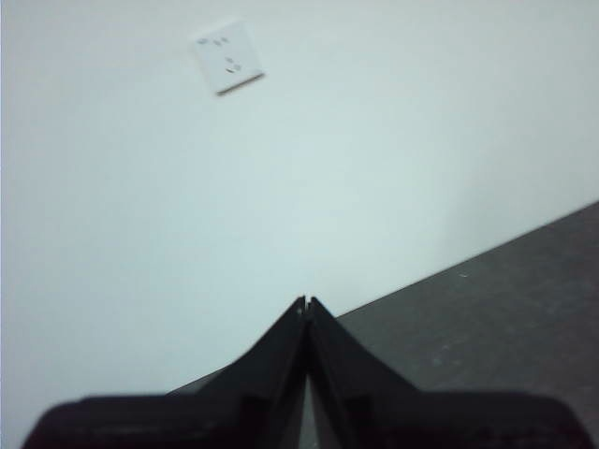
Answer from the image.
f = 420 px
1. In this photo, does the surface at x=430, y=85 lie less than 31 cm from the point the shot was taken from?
Nope
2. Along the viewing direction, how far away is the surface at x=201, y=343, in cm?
78.8 cm
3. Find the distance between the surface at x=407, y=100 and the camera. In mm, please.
716 mm
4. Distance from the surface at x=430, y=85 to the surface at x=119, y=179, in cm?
53.4 cm
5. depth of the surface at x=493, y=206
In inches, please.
31.3 in
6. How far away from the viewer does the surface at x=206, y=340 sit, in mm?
788 mm
